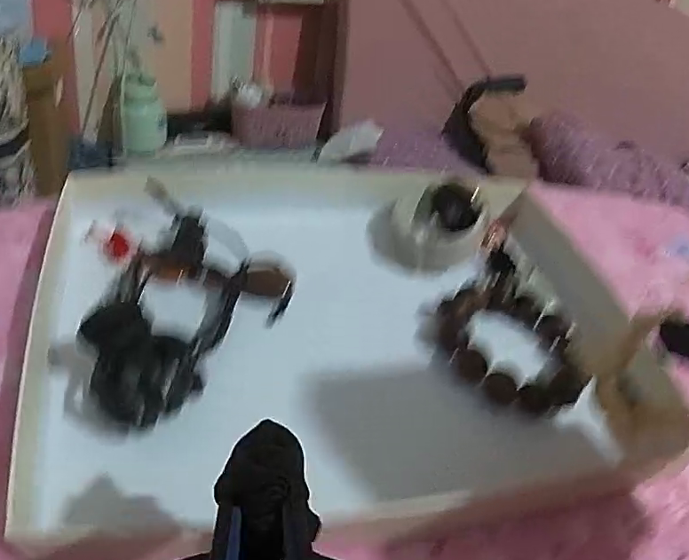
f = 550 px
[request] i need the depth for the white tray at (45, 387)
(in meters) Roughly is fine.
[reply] 0.22 m from the camera.
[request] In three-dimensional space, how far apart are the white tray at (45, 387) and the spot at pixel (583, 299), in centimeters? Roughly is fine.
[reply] That's roughly 33 cm.
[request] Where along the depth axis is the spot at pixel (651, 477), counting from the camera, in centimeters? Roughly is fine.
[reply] Approximately 24 cm.
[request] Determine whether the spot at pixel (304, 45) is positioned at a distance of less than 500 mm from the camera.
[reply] no
